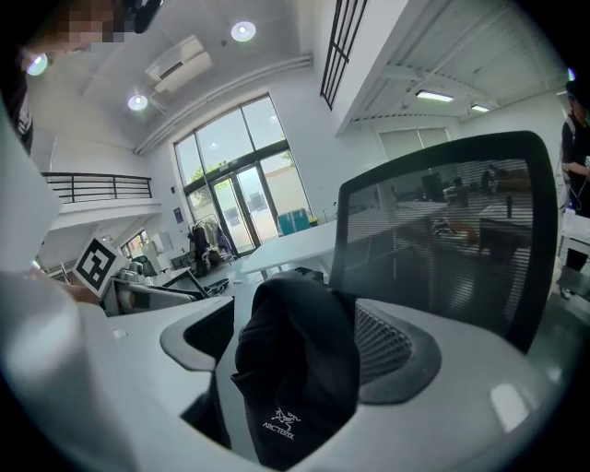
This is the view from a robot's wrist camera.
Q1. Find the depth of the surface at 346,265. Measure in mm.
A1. 382

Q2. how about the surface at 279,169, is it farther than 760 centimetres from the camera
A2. no

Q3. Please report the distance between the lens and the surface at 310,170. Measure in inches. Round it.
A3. 127

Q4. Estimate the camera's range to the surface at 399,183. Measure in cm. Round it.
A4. 26

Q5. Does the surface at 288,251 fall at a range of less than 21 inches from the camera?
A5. no

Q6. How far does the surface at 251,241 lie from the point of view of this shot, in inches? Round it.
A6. 157

